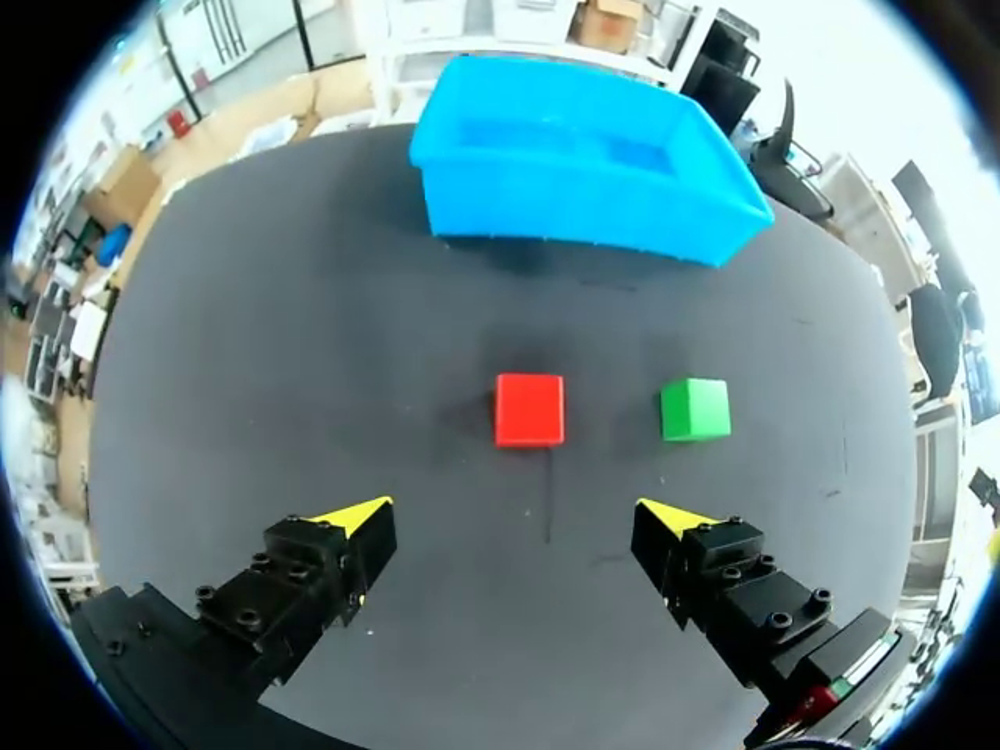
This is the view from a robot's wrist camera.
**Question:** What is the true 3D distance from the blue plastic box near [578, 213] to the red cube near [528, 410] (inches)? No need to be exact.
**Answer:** 5

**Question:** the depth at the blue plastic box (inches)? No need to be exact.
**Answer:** 7

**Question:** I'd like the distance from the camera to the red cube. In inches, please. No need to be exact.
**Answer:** 6

